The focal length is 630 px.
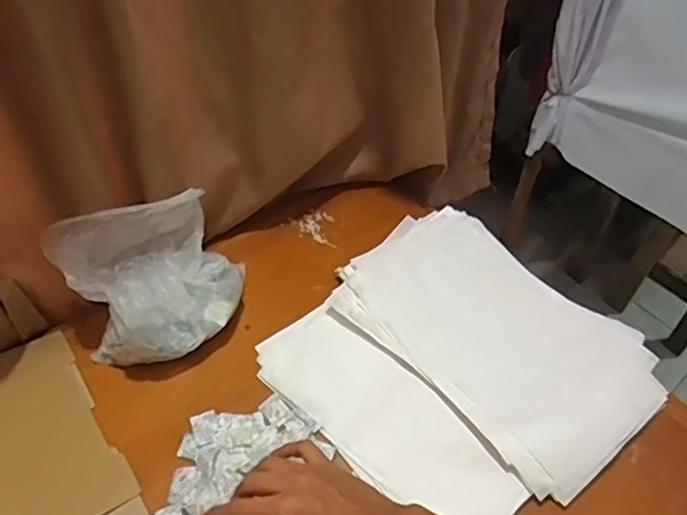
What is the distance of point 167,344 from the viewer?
786mm

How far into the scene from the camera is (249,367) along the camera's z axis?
83.3 cm

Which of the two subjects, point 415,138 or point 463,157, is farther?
point 463,157

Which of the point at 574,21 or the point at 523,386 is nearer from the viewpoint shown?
the point at 523,386

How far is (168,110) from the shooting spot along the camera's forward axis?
30.01 inches

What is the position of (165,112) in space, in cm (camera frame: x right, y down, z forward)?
(-21.1, -17.3, 76.2)

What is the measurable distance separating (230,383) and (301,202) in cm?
36.5

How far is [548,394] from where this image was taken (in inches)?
30.71

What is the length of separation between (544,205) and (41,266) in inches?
61.25

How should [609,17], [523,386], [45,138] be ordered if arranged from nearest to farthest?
[45,138]
[523,386]
[609,17]

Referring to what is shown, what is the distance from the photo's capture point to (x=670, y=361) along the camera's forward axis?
1.772m

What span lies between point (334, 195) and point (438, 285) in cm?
26.6

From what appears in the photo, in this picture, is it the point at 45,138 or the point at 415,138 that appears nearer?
the point at 45,138

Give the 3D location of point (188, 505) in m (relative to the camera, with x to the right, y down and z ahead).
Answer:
(-0.171, 0.275, 0.706)

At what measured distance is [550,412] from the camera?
76.0cm

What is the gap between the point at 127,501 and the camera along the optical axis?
716 millimetres

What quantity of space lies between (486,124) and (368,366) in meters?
0.530

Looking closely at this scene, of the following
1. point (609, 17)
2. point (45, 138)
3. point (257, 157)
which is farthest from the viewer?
point (609, 17)

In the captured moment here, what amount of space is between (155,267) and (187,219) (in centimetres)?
7.6

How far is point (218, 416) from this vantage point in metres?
0.777

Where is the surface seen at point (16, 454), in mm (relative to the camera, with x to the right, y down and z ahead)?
(-367, 221, 729)

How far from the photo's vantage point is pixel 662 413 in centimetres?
77.6

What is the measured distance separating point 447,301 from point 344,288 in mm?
147
